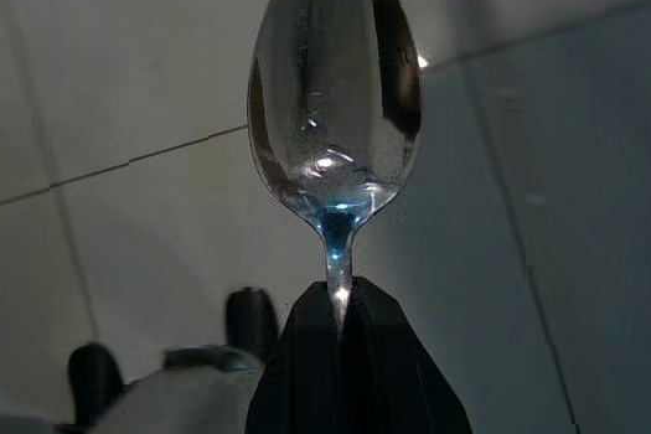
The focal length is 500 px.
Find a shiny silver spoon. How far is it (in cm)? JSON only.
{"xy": [335, 66], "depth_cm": 11.1}
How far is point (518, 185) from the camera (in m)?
0.646
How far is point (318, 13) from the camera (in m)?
0.111
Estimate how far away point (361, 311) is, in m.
0.089
